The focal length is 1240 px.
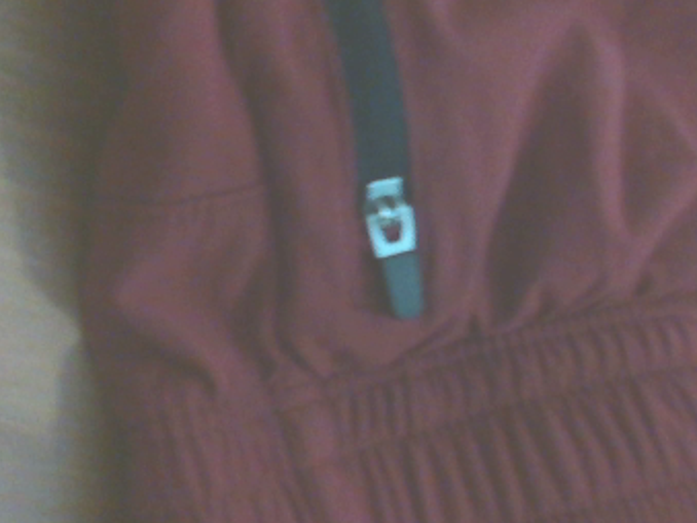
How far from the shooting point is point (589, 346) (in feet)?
0.68

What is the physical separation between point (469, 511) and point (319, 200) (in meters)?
0.06

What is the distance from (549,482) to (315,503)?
38 millimetres

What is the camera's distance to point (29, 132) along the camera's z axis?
17.8 centimetres

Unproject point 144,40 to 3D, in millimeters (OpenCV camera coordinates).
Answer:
(-27, -30, 170)

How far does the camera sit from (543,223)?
0.20 metres

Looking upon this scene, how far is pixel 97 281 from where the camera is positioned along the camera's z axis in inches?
6.95

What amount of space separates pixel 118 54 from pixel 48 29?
11 mm

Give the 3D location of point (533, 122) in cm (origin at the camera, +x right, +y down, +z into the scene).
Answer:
(3.0, -2.3, 20.2)

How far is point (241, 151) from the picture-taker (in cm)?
17.6

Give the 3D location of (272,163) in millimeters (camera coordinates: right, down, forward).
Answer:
(-11, -14, 178)

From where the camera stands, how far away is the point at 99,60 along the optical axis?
18.5 centimetres

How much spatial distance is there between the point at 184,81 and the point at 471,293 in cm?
5.8

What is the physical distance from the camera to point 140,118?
17.2 centimetres

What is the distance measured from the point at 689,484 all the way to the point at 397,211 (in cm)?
6.8

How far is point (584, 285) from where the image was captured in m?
0.20

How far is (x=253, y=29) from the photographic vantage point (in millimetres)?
173
